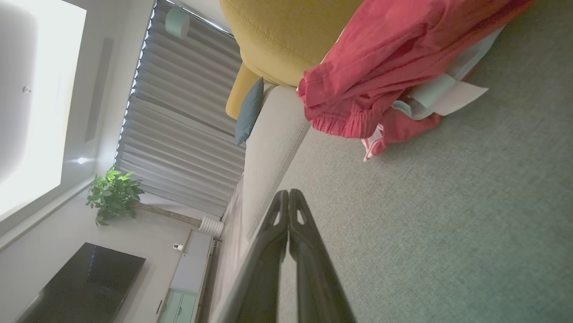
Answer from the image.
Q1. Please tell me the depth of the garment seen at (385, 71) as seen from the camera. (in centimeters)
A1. 14.4 cm

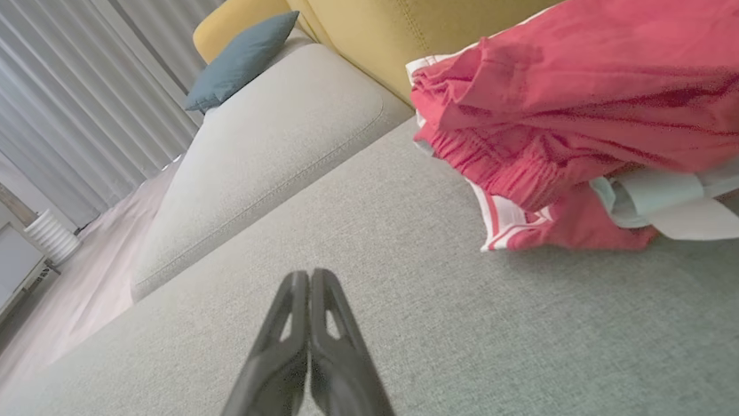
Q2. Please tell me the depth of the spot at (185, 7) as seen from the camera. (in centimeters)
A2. 337.2 cm

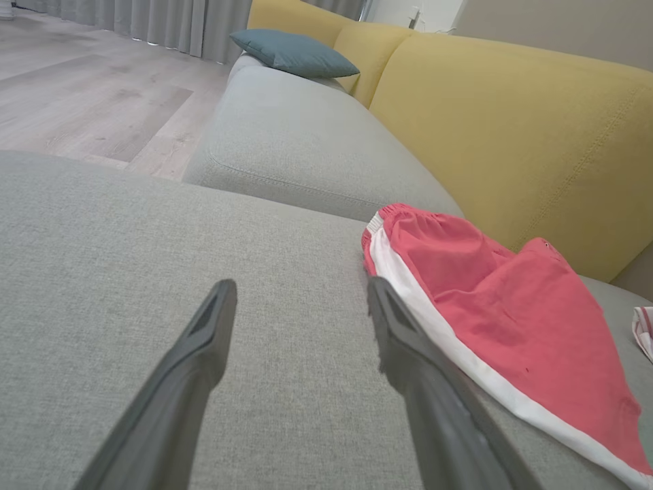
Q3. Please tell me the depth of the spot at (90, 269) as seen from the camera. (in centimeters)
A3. 21.7 cm

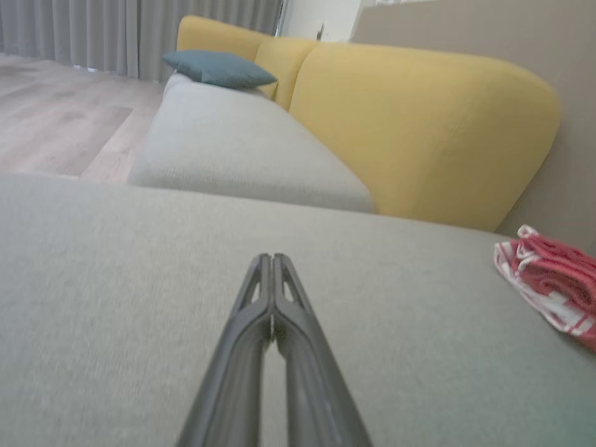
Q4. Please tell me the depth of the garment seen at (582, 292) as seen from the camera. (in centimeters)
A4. 35.4 cm

